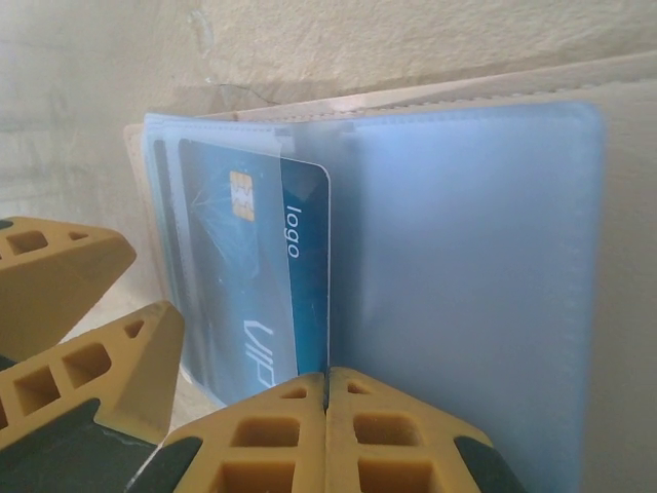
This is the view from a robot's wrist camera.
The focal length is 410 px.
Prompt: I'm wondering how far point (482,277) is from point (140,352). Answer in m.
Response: 0.091 m

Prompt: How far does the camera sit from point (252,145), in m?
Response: 0.097 m

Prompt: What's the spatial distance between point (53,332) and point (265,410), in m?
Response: 0.119 m

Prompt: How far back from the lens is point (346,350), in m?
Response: 0.094 m

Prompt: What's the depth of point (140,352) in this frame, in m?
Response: 0.110 m

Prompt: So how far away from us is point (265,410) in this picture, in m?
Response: 0.072 m

